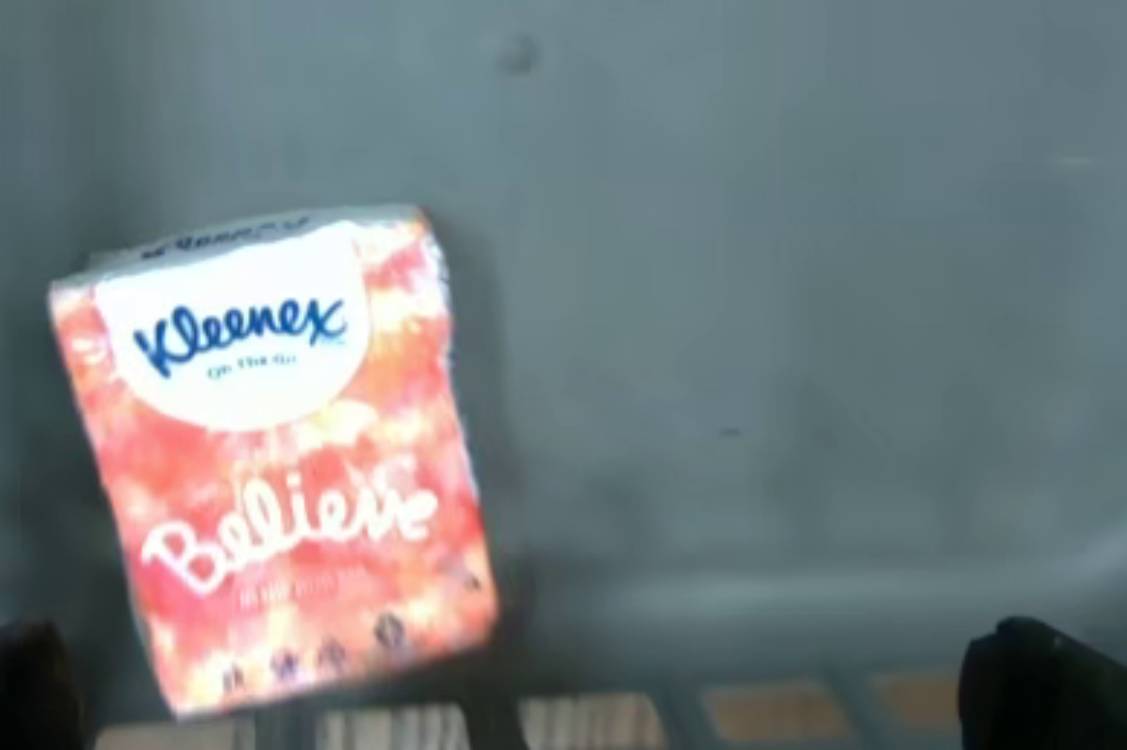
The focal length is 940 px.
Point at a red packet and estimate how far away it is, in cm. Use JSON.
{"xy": [256, 334], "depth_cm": 13.4}
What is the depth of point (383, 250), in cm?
13.7
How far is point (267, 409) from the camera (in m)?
0.137
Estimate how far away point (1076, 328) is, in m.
0.194
